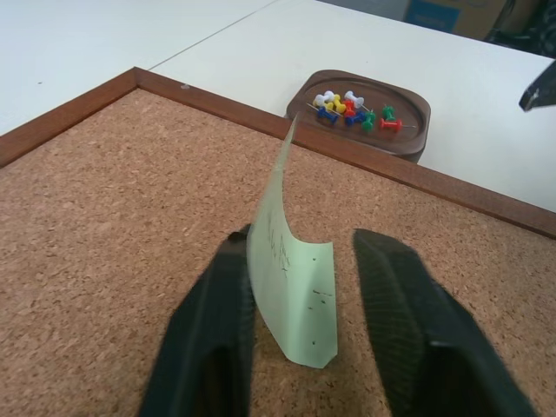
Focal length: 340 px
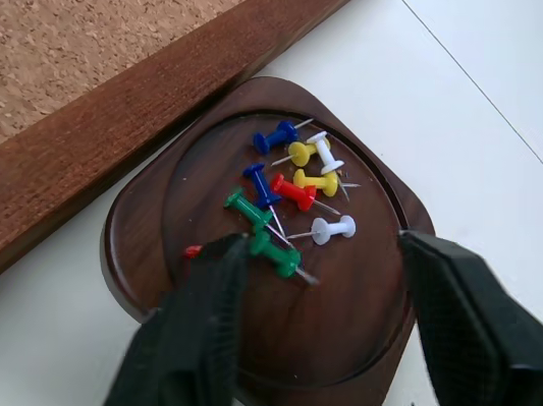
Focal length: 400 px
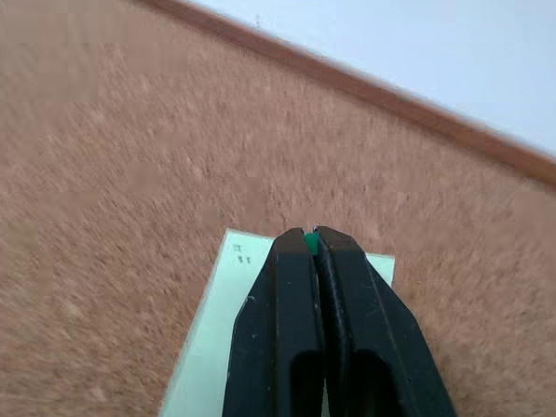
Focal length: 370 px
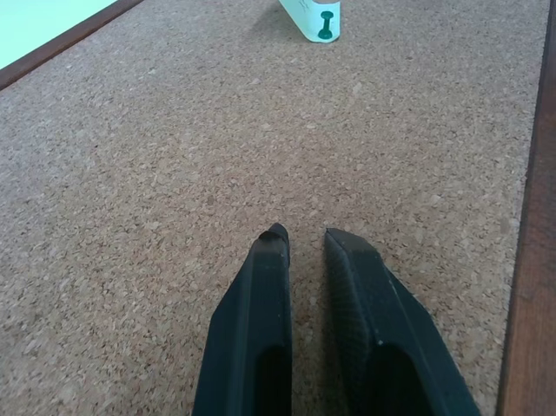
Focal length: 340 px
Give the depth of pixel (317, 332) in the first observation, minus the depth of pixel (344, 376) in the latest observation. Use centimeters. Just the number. 3.4
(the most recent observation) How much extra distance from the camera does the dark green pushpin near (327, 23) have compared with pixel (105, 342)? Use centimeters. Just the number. 8.3
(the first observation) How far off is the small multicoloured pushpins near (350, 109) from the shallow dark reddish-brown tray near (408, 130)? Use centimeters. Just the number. 3.9
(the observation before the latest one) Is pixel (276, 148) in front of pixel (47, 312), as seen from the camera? nope
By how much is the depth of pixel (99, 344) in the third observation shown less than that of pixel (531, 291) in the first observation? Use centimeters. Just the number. 3.9
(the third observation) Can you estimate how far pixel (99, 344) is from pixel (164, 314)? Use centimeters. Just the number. 1.9
